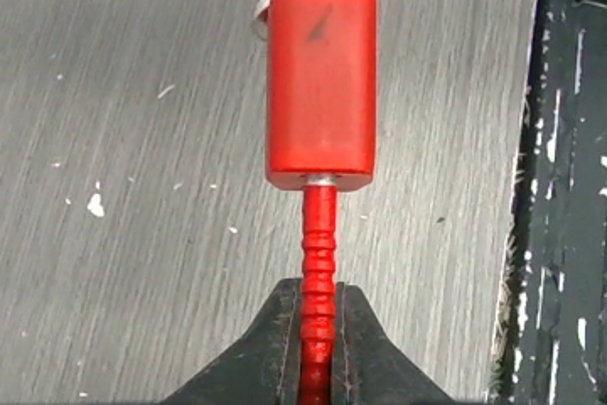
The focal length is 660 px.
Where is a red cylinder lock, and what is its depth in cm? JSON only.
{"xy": [319, 100], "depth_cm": 10.3}
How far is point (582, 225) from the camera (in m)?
0.32
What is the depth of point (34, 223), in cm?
29.4
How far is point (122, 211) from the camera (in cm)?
30.0
